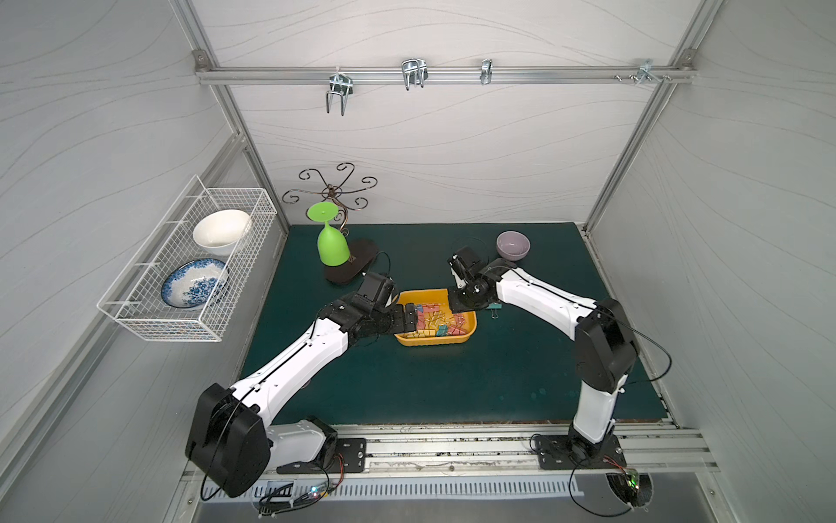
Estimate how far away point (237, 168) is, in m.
0.976
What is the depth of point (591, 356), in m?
0.487
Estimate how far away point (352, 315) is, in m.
0.576
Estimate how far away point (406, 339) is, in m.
0.900
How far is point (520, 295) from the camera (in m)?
0.597
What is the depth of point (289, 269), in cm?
109.9
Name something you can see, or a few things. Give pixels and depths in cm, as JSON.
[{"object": "black metal cup stand", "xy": [362, 252], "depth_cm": 113.9}, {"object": "white wire basket", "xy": [194, 271], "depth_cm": 65.5}, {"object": "aluminium base rail", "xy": [454, 453], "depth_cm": 76.0}, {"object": "green plastic wine glass", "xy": [334, 249], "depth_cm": 87.0}, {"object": "blue patterned plate", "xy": [190, 283], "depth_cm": 65.9}, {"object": "purple ceramic bowl", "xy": [512, 245], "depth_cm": 114.9}]
